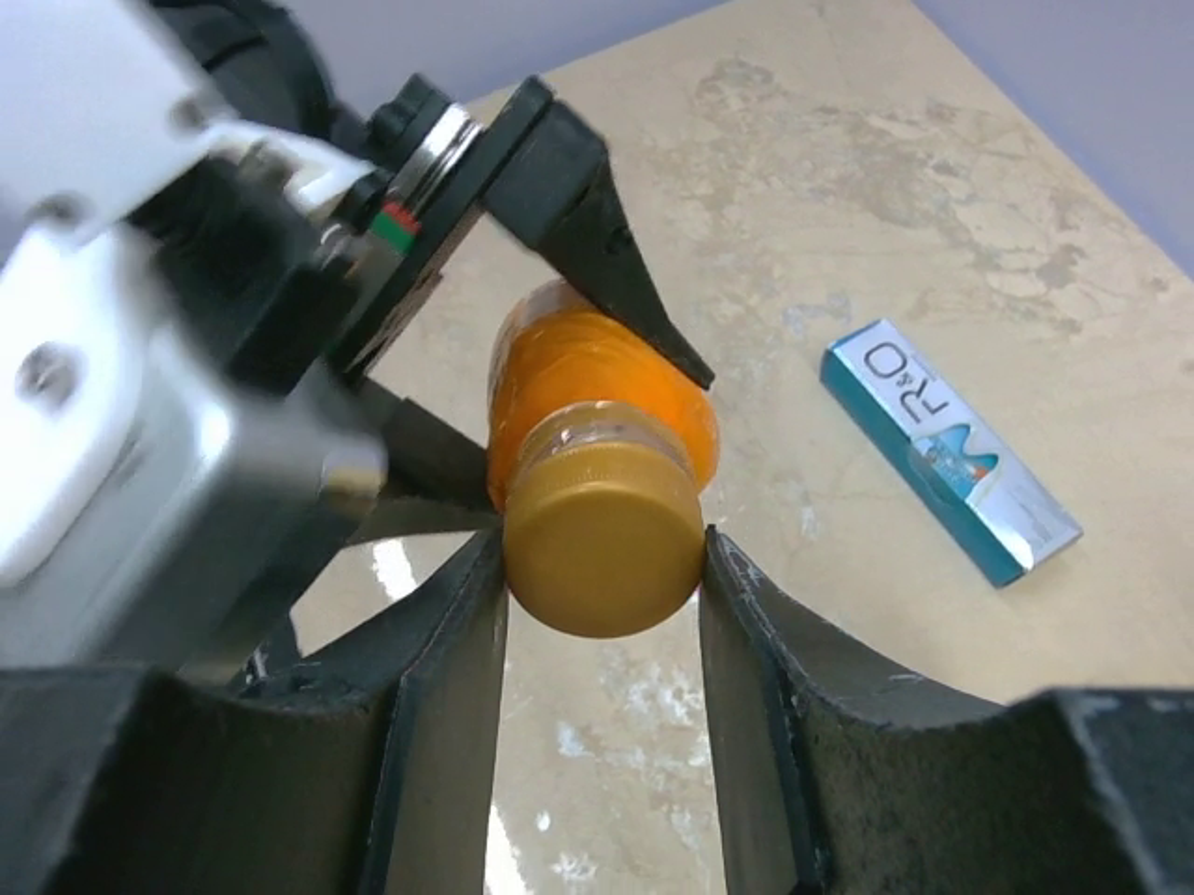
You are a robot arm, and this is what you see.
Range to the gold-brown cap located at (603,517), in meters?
I'd estimate 0.133 m.
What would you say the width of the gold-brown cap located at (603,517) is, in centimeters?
Roughly 3.7 cm.
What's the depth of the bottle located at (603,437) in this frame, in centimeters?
It's about 14.2 cm away.
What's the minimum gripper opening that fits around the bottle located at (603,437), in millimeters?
Around 57 mm across.
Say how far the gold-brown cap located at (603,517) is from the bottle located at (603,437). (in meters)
It's about 0.017 m.
